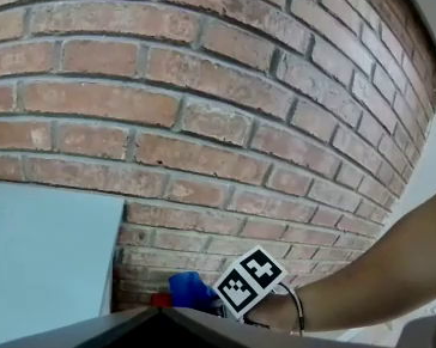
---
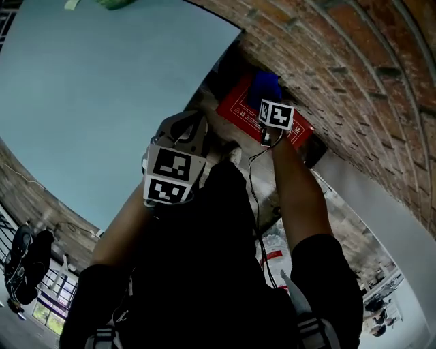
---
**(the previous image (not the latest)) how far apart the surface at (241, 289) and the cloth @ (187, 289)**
165 millimetres

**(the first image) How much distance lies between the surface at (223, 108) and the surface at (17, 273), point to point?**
336 millimetres

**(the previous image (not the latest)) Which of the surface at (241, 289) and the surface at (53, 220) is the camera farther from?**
The surface at (241, 289)

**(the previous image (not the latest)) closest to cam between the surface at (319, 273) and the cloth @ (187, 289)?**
The cloth @ (187, 289)

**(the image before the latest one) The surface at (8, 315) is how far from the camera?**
49 millimetres

